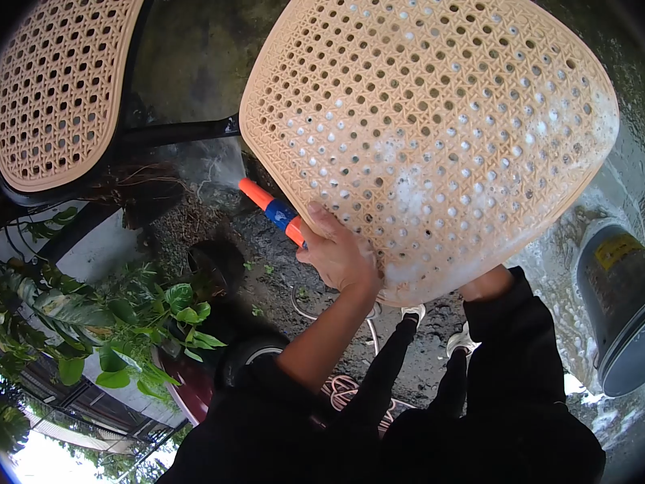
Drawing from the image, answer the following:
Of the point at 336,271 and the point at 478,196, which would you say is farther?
the point at 336,271

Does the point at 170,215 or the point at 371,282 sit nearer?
the point at 371,282

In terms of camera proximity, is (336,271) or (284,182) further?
(284,182)

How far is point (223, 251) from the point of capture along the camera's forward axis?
1.145m

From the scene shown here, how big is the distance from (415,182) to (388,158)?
0.036 metres

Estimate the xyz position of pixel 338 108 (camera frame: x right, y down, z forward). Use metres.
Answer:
(0.018, -0.146, 0.242)

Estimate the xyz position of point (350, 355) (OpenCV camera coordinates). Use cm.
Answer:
(15.5, 62.6, 127.1)

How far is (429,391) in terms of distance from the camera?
1.061m

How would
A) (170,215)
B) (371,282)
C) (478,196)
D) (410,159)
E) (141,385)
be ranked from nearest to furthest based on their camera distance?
(478,196) → (410,159) → (371,282) → (141,385) → (170,215)

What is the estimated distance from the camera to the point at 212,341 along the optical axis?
1.036 metres

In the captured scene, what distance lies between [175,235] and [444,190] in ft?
6.561

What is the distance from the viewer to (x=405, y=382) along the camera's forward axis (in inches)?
44.70

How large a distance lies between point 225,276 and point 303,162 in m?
1.042

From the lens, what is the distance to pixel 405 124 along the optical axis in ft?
0.703

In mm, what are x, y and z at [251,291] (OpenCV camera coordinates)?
(-435, 296, 1444)

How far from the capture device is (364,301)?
0.245 meters

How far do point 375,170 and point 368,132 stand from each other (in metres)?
0.041

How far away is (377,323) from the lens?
41.10 inches

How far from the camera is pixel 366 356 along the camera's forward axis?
1.198 m

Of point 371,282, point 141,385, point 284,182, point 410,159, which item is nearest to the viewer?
point 410,159

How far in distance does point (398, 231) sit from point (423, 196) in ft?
0.151

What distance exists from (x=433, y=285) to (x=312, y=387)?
0.168m

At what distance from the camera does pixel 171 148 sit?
37.26 inches
